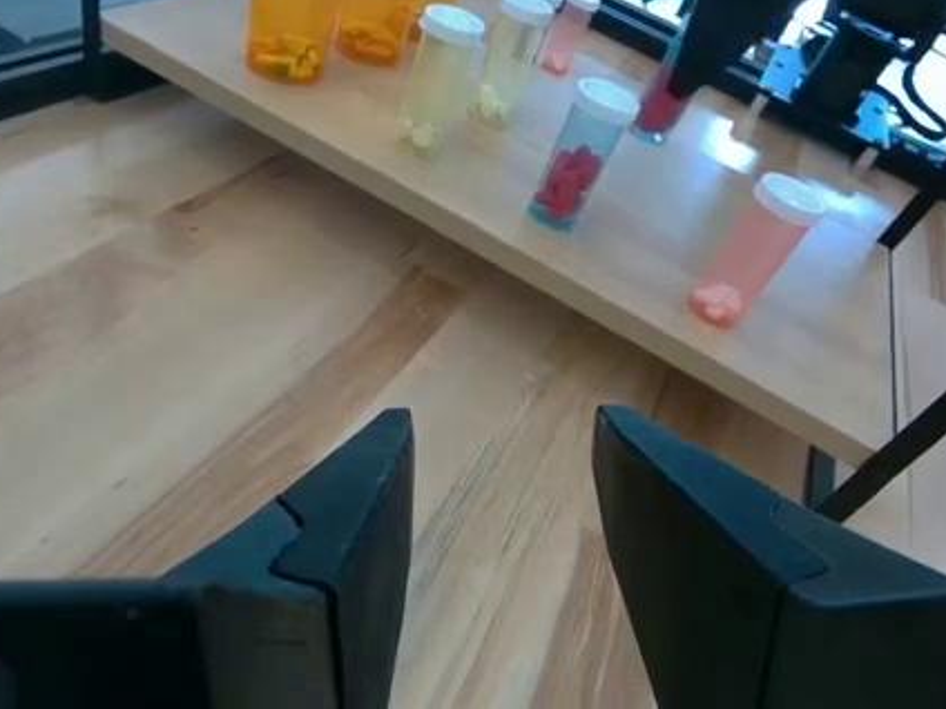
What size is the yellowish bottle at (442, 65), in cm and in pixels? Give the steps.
Real size: about 6.4 cm
Edge pixels: (422, 157), (456, 7)
Size in pixels = sqrt((456 - 422)^2 + (157 - 7)^2) = 154 px
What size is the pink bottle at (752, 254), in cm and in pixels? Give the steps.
Real size: about 6.5 cm
Edge pixels: (707, 322), (801, 181)
Size in pixels = sqrt((801 - 707)^2 + (322 - 181)^2) = 169 px
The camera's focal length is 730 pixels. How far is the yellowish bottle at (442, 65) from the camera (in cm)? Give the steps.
Depth = focal length * real size / size in pixels = 730 * 6.4 / 154 = 30.3 cm
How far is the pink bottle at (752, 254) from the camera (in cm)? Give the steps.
Depth = focal length * real size / size in pixels = 730 * 6.5 / 169 = 28.1 cm
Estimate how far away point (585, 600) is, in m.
0.23
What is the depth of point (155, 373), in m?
0.25
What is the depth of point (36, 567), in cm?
19.0
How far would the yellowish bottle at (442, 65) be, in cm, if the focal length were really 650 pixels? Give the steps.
Depth = focal length * real size / size in pixels = 650 * 6.4 / 154 = 27.0 cm
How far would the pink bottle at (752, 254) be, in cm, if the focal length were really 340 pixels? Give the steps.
Depth = focal length * real size / size in pixels = 340 * 6.5 / 169 = 13.1 cm
